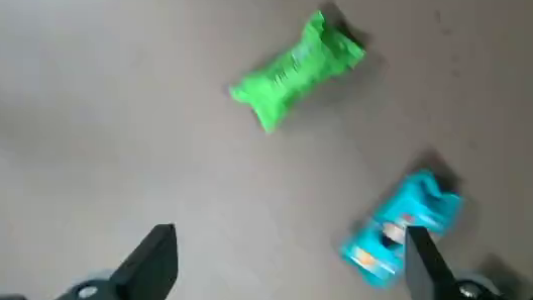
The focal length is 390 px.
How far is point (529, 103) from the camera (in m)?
0.383
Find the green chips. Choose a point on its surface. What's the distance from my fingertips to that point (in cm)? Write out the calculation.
Where the fingertips would meet: at (293, 229), depth ≈ 15.6 cm
Green chips: at (297, 69), depth ≈ 35.2 cm
Forward = object depth − fingertip depth = 35.2 − 15.6 = 19.6 cm
Right of the fingertips ≈ -0.8 cm
Down from the fingertips ≈ -7.6 cm
Distance = √(forward² + right² + down²) = √(19.6² + (-0.8)² + (-7.6)²) = 21.0 cm
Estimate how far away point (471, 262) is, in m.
0.412
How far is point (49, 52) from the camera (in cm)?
41.8
